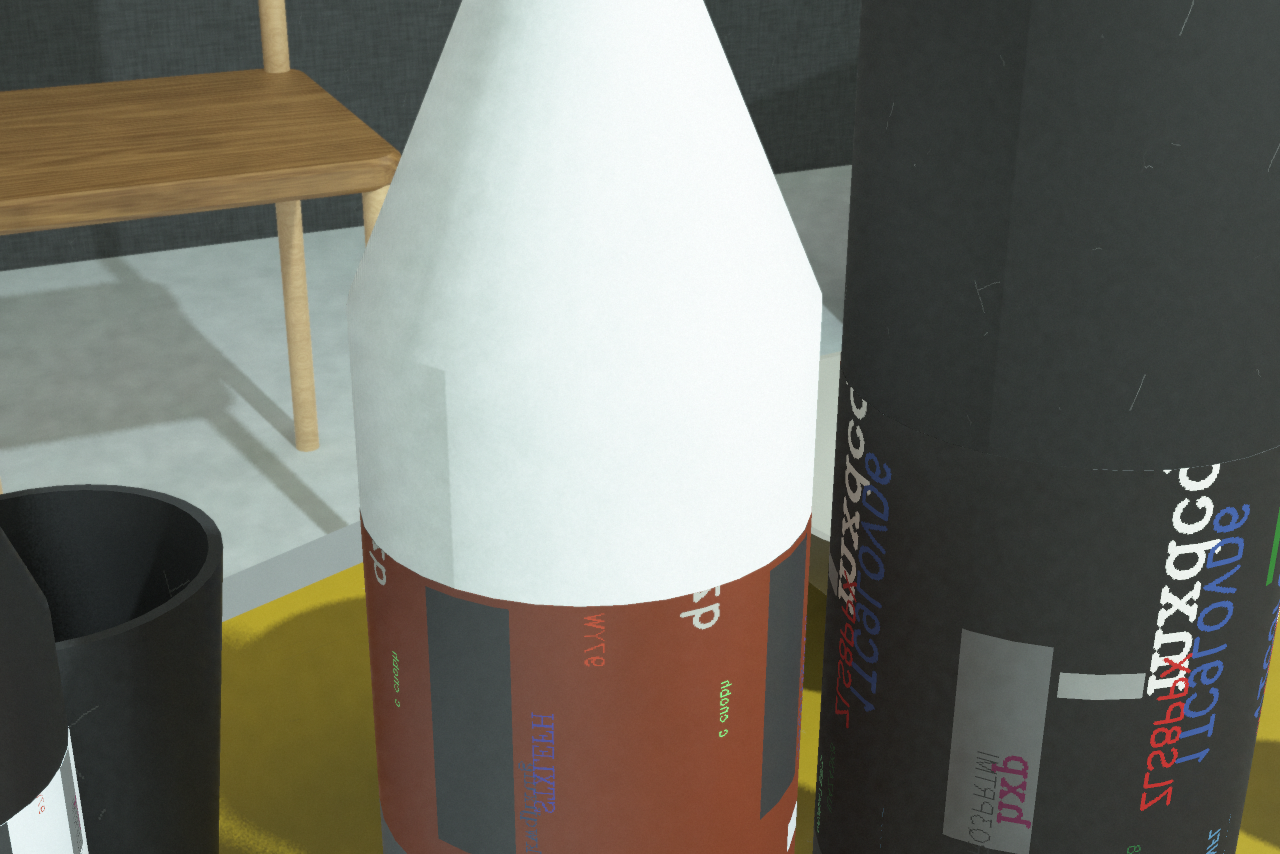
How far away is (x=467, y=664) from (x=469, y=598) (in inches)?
0.47

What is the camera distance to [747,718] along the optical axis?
0.280 metres

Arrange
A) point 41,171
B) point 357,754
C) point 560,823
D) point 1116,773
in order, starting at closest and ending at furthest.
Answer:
point 560,823 < point 1116,773 < point 357,754 < point 41,171

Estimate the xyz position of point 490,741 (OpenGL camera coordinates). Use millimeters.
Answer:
(-23, -49, -272)

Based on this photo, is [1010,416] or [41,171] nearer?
[1010,416]

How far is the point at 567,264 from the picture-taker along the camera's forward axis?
0.244m

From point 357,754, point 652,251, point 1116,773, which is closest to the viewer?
point 652,251

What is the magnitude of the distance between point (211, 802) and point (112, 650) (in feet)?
0.200

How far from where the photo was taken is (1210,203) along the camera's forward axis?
272 millimetres

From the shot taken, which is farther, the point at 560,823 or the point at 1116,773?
the point at 1116,773

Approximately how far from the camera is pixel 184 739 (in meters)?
0.363

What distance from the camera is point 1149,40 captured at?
10.30 inches

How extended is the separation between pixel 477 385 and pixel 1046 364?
98 mm

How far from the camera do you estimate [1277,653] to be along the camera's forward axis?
1.742 ft

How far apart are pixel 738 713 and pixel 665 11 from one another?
11.0 centimetres

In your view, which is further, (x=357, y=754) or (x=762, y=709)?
(x=357, y=754)

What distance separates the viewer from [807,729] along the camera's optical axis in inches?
19.39

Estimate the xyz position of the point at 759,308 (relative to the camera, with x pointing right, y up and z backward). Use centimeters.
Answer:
(1.8, 1.7, -25.5)

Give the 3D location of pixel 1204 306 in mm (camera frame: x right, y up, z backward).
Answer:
(91, 19, -280)

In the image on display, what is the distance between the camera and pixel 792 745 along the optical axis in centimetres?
29.8

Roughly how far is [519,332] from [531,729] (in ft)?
0.213

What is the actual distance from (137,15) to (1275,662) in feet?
7.903

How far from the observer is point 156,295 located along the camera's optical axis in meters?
2.591
